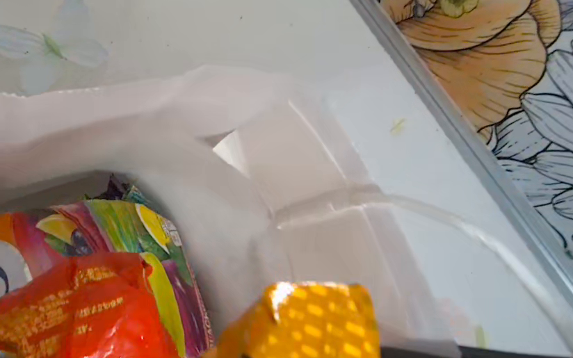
- How distant is the spot at x=572, y=238 from the spot at x=380, y=210? Measure in centimetres. Answer in a sentence.
- As the crow flies, the spot at x=380, y=210 to the spot at x=572, y=238 is 52.3cm.
- How far away does the spot at x=380, y=210 sit from the point where this was shot? Measure in centimetres. Answer in a sentence.
- The range from the camera to the spot at x=380, y=210 is 16.9cm.
- Estimate how far from the lens the spot at x=46, y=81 is. Measure in centimetres. Answer in a sentence.
- The range from the camera to the spot at x=46, y=81 is 37.9cm.
- Of the two, the spot at x=240, y=334 and the spot at x=272, y=106, which one is farther back? Answer in a sentence.
- Of the two, the spot at x=240, y=334 and the spot at x=272, y=106, the farther is the spot at x=272, y=106.
- Which of these is closer to the viewer: the spot at x=572, y=238 or the spot at x=281, y=188? Answer in a sentence.
- Between the spot at x=281, y=188 and the spot at x=572, y=238, the nearer to the camera turns out to be the spot at x=281, y=188.
